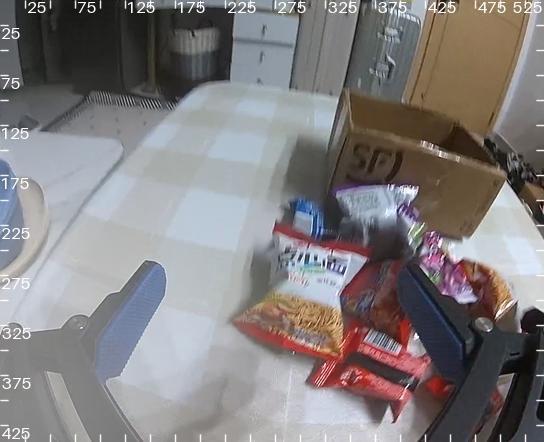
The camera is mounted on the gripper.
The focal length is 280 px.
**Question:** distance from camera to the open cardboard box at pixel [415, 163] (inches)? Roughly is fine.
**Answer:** 10 in

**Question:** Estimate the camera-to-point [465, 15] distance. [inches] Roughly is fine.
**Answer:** 53 in

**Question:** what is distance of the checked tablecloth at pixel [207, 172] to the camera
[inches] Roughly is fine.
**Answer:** 15 in

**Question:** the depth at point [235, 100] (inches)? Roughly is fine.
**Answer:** 22 in

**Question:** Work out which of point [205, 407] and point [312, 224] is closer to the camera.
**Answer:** Point [205, 407]

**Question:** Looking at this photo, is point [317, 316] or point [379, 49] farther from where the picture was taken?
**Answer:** Point [379, 49]

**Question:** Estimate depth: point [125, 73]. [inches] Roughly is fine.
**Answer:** 61 in

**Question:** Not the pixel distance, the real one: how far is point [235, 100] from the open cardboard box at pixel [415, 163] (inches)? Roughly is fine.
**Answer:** 17 in

